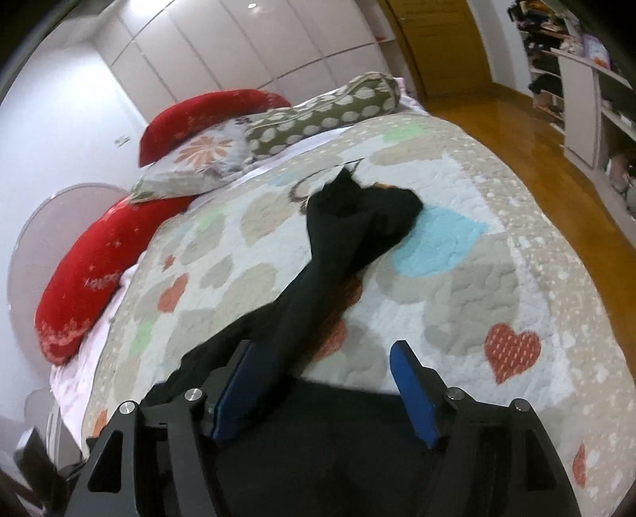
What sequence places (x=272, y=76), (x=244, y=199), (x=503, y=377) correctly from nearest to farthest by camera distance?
(x=503, y=377), (x=244, y=199), (x=272, y=76)

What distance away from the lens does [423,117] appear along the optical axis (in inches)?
14.81

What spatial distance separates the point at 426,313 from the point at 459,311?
1.01 inches

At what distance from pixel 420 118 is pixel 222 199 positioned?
18.82 inches

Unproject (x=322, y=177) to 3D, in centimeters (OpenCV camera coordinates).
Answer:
(0.4, -16.4, 36.1)

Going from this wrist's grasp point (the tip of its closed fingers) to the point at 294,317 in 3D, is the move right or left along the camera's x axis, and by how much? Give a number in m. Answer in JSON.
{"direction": "left", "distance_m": 0.021}

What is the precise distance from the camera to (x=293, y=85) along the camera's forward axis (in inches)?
58.05

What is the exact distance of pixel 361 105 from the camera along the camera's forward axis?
445 mm

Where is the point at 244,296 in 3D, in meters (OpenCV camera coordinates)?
(-0.088, 0.016, 0.281)

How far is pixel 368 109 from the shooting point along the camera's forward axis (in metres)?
0.451

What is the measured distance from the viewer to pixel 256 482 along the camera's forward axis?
136 mm

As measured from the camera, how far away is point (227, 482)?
0.140 meters

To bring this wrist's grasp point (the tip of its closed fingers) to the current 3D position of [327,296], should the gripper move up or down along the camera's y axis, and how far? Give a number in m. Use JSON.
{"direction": "up", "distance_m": 0.024}

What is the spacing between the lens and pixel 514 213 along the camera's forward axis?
181 millimetres

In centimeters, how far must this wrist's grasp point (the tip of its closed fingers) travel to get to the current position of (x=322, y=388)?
6.1

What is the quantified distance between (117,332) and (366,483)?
58.1 cm

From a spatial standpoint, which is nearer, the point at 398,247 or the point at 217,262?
the point at 398,247

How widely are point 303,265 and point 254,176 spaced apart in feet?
1.276

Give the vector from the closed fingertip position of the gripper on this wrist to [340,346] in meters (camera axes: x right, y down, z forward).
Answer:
(0.016, 0.014, 0.059)

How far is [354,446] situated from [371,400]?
1.37 inches

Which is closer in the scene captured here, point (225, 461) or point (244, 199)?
point (225, 461)

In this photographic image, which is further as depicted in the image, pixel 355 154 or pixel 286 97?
pixel 286 97

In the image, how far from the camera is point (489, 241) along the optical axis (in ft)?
0.575

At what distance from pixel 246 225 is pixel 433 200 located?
0.949ft

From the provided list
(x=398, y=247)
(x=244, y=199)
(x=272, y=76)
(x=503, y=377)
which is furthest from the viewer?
(x=272, y=76)

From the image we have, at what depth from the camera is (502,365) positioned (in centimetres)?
12.4

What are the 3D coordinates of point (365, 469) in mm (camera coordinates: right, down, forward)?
(30, 120, 121)
